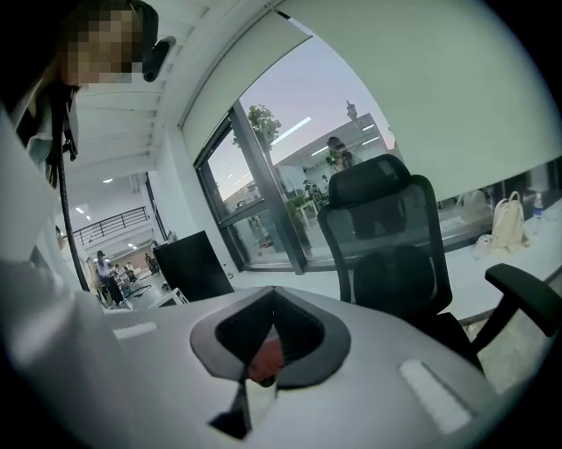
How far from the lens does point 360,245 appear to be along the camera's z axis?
0.506 metres

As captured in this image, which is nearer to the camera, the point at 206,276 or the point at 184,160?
the point at 206,276

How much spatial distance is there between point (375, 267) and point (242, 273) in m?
1.509

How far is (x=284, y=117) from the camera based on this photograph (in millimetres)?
784

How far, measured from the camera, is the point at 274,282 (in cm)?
112.9

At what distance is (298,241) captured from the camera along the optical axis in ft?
3.633

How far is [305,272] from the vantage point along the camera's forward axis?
107.9cm

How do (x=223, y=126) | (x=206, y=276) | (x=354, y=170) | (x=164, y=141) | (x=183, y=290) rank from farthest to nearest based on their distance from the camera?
(x=164, y=141), (x=223, y=126), (x=206, y=276), (x=183, y=290), (x=354, y=170)

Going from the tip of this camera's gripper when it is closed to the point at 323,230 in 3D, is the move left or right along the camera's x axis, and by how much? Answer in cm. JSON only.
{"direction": "right", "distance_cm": 23.2}

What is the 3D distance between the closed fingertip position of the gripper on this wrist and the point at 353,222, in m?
0.557

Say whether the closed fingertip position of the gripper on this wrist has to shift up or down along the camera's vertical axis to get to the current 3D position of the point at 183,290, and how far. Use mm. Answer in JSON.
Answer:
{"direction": "down", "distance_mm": 416}

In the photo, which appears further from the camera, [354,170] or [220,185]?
[220,185]

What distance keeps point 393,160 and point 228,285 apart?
4.245 ft

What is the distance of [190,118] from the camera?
1.237 meters

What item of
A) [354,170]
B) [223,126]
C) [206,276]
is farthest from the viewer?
[223,126]

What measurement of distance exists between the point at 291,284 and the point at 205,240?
2.504 feet

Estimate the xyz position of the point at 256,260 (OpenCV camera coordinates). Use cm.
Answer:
(-26.5, 50.2, 166.8)

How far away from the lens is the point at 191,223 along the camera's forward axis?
1.442 metres

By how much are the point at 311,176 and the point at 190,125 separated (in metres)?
1.630

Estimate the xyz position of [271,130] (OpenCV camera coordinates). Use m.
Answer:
(-0.041, -0.692, 0.883)

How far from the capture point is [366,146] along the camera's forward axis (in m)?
0.584

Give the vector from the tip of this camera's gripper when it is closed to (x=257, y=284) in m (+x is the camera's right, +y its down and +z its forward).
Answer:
(-0.182, 0.551, 1.100)

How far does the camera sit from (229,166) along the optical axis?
48.71 inches

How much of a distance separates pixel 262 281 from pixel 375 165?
1.252 meters

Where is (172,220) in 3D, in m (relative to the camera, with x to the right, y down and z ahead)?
(-1.829, -0.027, 1.974)

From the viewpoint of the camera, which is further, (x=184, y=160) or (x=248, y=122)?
(x=184, y=160)

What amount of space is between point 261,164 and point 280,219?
467mm
